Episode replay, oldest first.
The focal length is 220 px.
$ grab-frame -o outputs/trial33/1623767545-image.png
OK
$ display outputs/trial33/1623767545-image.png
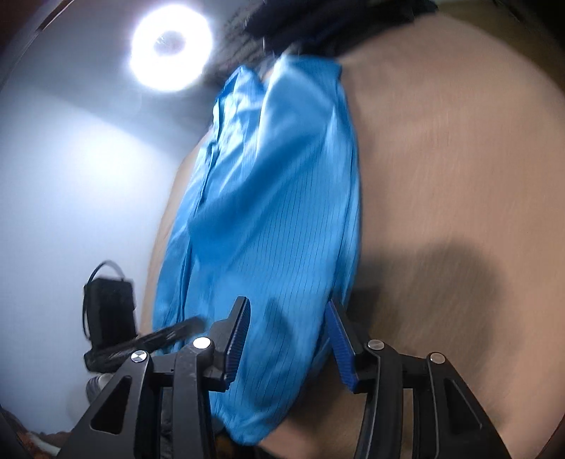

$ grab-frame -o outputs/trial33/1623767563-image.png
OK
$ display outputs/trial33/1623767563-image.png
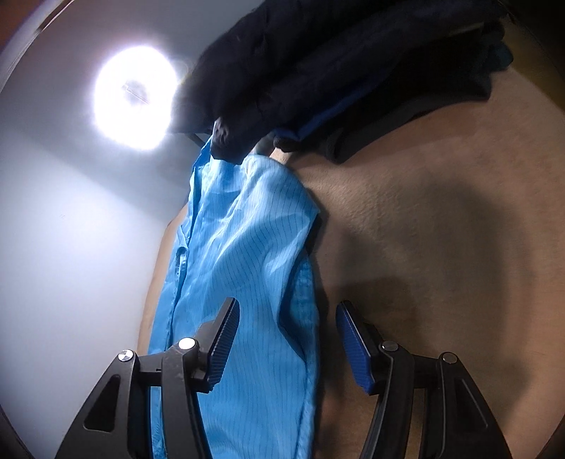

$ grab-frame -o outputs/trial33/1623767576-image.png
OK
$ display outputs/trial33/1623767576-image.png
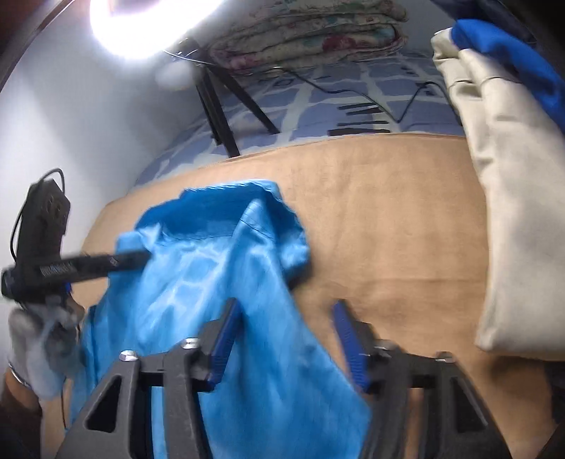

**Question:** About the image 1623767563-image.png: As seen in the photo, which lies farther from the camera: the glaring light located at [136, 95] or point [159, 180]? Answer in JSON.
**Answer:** {"estimate": "point [159, 180]"}

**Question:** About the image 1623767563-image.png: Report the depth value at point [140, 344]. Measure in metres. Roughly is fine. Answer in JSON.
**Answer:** {"estimate_m": 0.50}

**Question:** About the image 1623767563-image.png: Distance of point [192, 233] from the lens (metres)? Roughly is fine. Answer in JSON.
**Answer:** {"estimate_m": 0.38}

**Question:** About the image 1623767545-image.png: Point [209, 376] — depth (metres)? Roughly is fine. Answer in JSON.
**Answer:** {"estimate_m": 0.06}

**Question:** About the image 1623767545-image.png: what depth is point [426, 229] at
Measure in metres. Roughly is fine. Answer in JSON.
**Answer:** {"estimate_m": 0.12}

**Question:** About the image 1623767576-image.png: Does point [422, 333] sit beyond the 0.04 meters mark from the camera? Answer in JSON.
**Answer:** {"estimate": true}

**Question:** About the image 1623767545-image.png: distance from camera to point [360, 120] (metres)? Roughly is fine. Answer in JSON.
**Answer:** {"estimate_m": 0.18}

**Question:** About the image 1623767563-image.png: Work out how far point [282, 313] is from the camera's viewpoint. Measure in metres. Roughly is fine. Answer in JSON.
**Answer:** {"estimate_m": 0.14}

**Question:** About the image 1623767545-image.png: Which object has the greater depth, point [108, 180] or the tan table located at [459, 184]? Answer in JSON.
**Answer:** {"estimate": "point [108, 180]"}

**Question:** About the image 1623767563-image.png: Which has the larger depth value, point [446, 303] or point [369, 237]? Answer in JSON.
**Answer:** {"estimate": "point [369, 237]"}

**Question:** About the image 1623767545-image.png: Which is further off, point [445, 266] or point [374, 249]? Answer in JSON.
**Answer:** {"estimate": "point [374, 249]"}

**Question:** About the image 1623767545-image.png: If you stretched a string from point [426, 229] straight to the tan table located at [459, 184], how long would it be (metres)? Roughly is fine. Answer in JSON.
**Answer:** {"estimate_m": 0.04}

